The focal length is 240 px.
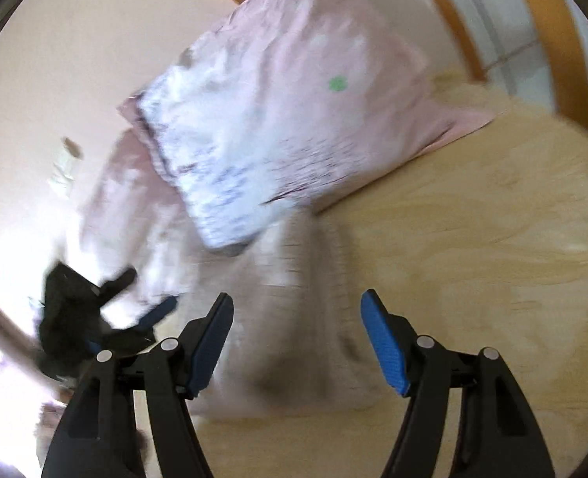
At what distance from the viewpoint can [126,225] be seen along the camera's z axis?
40.0 cm

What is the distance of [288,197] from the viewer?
0.303m

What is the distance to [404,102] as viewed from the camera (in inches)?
9.19

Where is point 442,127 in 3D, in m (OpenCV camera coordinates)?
(0.190, -0.142, 0.242)

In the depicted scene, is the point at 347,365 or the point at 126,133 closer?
the point at 347,365

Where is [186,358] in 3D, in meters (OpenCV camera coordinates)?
(-0.036, 0.040, 0.068)

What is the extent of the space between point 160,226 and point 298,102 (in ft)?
1.108

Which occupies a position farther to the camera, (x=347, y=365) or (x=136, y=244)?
(x=136, y=244)

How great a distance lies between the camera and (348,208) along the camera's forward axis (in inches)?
11.91

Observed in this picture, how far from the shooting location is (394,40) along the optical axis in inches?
8.73

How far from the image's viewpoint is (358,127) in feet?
0.801

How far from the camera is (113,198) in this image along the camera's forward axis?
38.5 cm

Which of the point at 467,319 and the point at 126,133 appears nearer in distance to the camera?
the point at 467,319

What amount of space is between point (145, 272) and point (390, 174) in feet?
1.636

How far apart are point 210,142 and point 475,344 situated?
371 mm

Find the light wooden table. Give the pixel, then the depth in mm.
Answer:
(473, 253), 155 mm

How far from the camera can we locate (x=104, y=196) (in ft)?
1.256

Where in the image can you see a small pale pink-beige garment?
(298,324)

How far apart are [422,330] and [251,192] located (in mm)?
256
